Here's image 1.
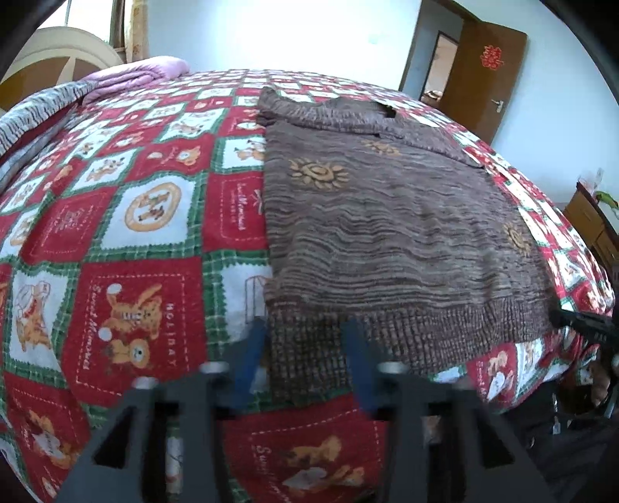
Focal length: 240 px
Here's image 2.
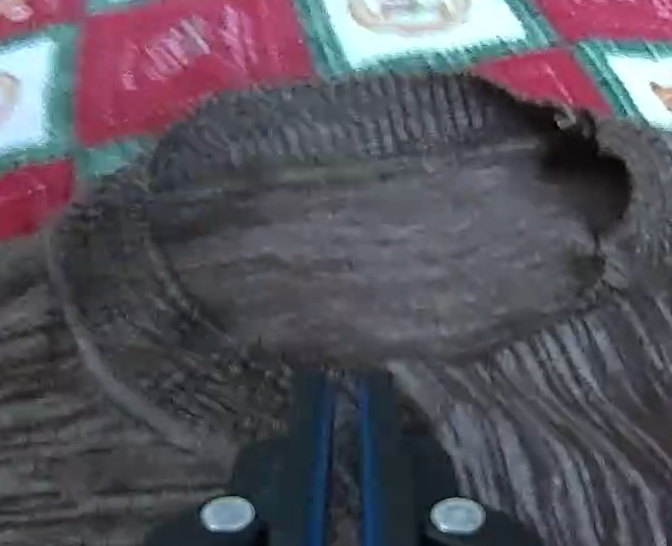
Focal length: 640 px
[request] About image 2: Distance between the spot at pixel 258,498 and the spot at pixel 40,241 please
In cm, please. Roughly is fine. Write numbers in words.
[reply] thirteen centimetres
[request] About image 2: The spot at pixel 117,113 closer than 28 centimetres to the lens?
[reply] yes
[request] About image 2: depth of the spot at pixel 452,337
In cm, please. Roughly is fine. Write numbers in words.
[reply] sixteen centimetres
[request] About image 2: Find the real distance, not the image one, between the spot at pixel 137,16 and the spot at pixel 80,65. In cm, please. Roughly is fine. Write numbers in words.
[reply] four centimetres
